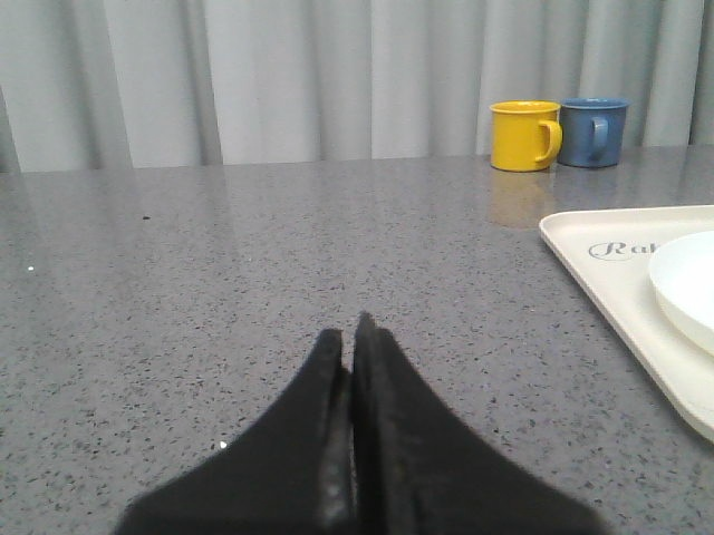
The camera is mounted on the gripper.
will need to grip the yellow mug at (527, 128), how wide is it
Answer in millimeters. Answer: About 77 mm, judging by the image.
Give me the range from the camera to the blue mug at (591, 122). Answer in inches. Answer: 23.2 in or so.
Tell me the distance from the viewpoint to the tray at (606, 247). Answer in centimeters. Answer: 39.5 cm, roughly.
